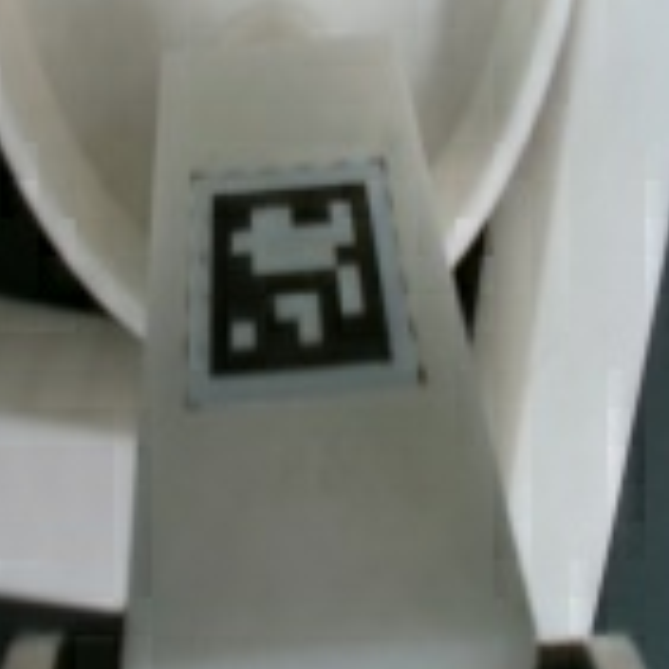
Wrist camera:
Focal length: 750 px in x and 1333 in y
1. From where the camera stands, is pixel x=83, y=339 or pixel x=325, y=500 closer?
I'd say pixel x=325, y=500.
2. From where the camera stands, is pixel x=49, y=26 or pixel x=220, y=486 closer?
I'd say pixel x=220, y=486.
3. From where the camera stands, is pixel x=415, y=225 or pixel x=453, y=35 closer?
I'd say pixel x=415, y=225.
4. What's the camera's distance to pixel x=120, y=130? Use millimetres. A rough figure will do.
About 141 mm from the camera.
5. How far is it from pixel x=120, y=130 over to pixel x=453, y=35? Use millimetres. A rough figure will do.
64 mm or so.
